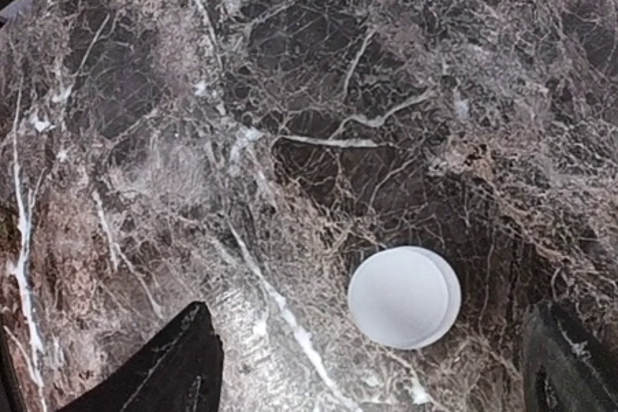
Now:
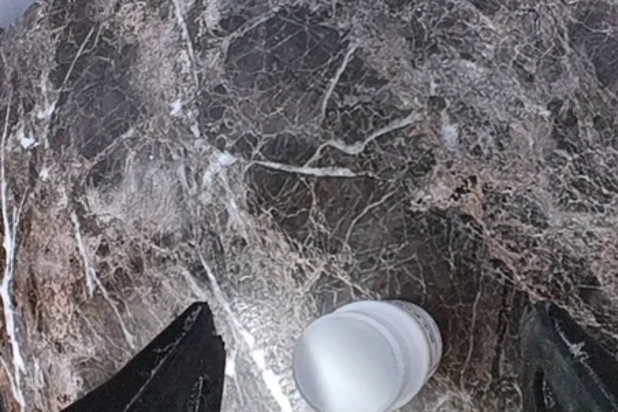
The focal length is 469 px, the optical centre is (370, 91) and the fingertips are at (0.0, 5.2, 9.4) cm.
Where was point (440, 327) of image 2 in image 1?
[459, 279]
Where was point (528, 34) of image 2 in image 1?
[527, 23]
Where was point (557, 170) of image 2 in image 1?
[555, 139]
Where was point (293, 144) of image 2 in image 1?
[317, 119]
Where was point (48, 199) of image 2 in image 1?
[67, 179]
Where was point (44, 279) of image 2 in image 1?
[64, 258]
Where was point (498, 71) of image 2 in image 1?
[502, 54]
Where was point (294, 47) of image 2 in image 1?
[315, 32]
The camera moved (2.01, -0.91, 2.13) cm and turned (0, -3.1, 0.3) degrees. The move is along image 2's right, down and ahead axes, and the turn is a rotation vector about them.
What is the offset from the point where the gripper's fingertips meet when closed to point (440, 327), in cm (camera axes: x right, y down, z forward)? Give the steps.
In image 1: (459, 279)
Lens distortion: significant, but it mostly cancels in the depth
With the camera's turn undone = (459, 279) rotated by (0, 3.1, -0.3) degrees = (487, 281)
Shift in x = 487 - 440 = 47 px
Pixels from centre = 487 - 370 = 117 px
Depth = (focal length * move right - pixels from centre * move ahead) / shift = (469 * 2.01 - 117 * 2.13) / 47 = (942.69 - 249.21) / 47 = 693.48 / 47 = 14.8 cm
Right of the camera ~ 2.5 cm
Down from the camera ~ 8.2 cm
Offset = (right, down, depth) - fingertips = (2.5, 8.2, 14.8) - (0.0, 5.2, 9.4) = (2.5, 3.0, 5.4) cm
Between the fingers? no
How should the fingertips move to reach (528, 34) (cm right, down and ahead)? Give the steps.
In image 1: (527, 23)
Lens distortion: too large to triangulate
Depth ~ 18.5 cm
Right of the camera ~ 6.5 cm
Down from the camera ~ -2.3 cm
Offset = (right, down, depth) - fingertips = (6.5, -2.3, 18.5) - (0.0, 5.2, 9.4) = (6.5, -7.5, 9.1) cm
Between the fingers? no
